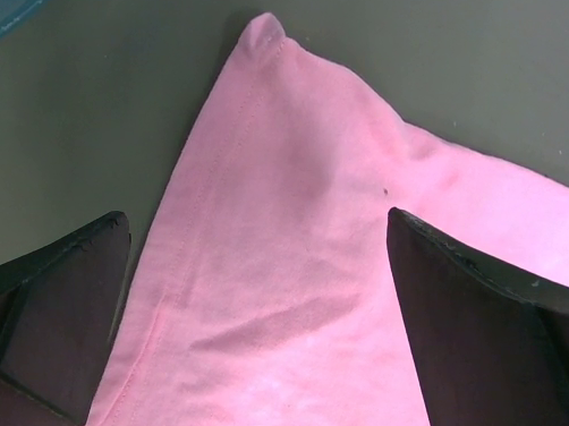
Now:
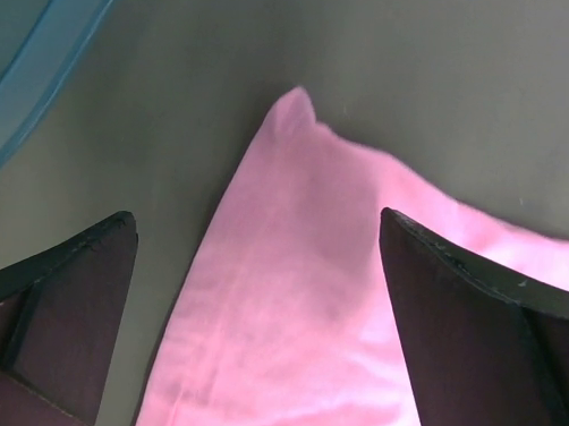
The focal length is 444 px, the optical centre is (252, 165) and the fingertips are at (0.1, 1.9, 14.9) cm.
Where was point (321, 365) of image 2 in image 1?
[290, 265]
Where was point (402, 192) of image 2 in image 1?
[360, 105]
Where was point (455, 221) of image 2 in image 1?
[403, 134]
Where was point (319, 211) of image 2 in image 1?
[288, 121]
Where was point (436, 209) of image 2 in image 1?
[388, 121]
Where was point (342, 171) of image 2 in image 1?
[309, 85]
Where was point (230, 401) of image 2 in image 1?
[208, 303]
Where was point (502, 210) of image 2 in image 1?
[440, 129]
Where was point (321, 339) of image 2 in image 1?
[290, 241]
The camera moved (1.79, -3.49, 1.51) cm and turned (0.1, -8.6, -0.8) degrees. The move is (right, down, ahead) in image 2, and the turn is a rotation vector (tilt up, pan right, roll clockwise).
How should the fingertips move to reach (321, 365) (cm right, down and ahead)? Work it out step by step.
Match in image 1: (290, 265)
Lens distortion: small
Corrected for the turn = (290, 265) rotated by (-0.1, 8.6, 0.8) degrees = (357, 269)
Disparity in y = 269 - 365 = -96 px
Pixels from centre = 269 - 165 = 104 px
Depth = (focal length * move down - pixels from centre * move ahead) / disparity = (444 * (-3.49) - 104 * 1.51) / (-96) = (-1549.56 - 157.04) / (-96) = -1706.6 / (-96) = 17.8 cm
Right of the camera = (x - centre x) * depth / focal length = (321 - 252) * 17.8 / 444 = 2.8 cm
Down from the camera = (y - centre y) * depth / focal length = (365 - 165) * 17.8 / 444 = 8.0 cm
Offset = (right, down, depth) - fingertips = (2.8, 8.0, 17.8) - (0.1, 1.9, 14.9) = (2.7, 6.1, 2.9) cm
Between the fingers? no
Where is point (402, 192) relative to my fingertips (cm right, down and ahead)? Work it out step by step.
Match in image 1: (360, 105)
Lens distortion: small
Corrected for the turn = (360, 105) rotated by (-0.1, 8.6, 0.8) degrees = (435, 105)
Disparity in y = 105 - 192 = -87 px
Pixels from centre = 105 - 165 = -60 px
Depth = (focal length * move down - pixels from centre * move ahead) / disparity = (444 * (-3.49) - (-60) * 1.51) / (-87) = (-1549.56 - (-90.6)) / (-87) = -1458.96 / (-87) = 16.8 cm
Right of the camera = (x - centre x) * depth / focal length = (402 - 252) * 16.8 / 444 = 5.7 cm
Down from the camera = (y - centre y) * depth / focal length = (192 - 165) * 16.8 / 444 = 1.0 cm
Offset = (right, down, depth) - fingertips = (5.7, 1.0, 16.8) - (0.1, 1.9, 14.9) = (5.6, -0.9, 1.9) cm
Between the fingers? no
